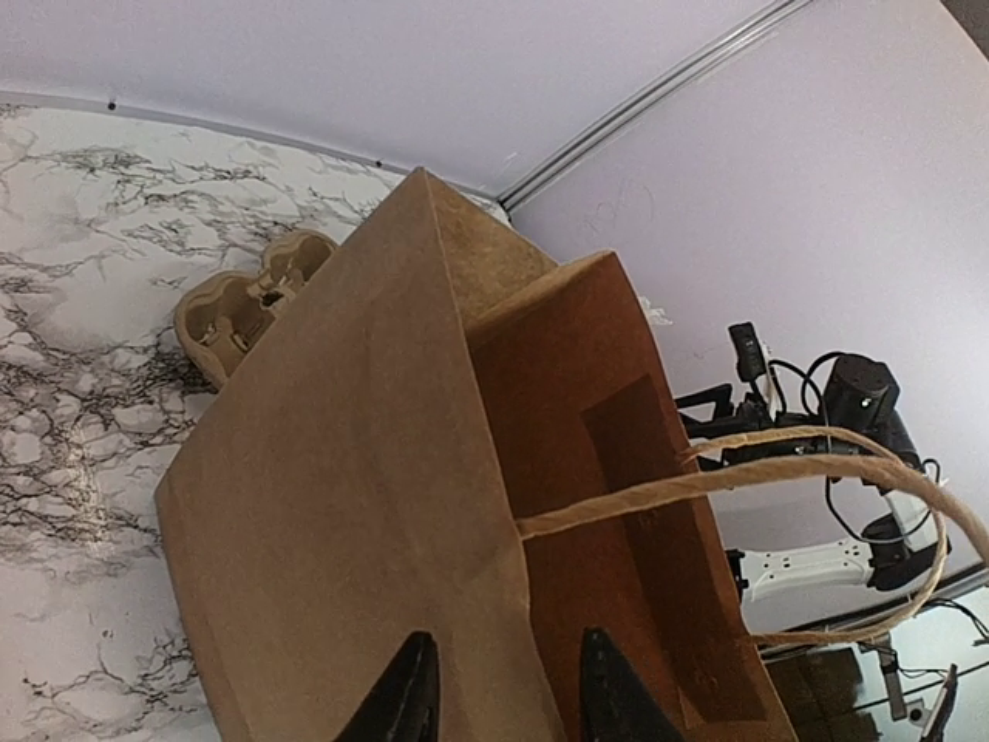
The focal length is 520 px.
Tapping the cardboard cup carrier at (240, 302) on its left edge sends it which way, toward the centre or away from the centre of the image?
Options: toward the centre | away from the centre
Answer:
toward the centre
With 12 o'clock as straight ahead, which is closer to the direction of the cardboard cup carrier at (240, 302) for a viewer in front of the camera looking back at it: 3 o'clock or 9 o'clock?
Options: 3 o'clock | 9 o'clock
Answer:
3 o'clock
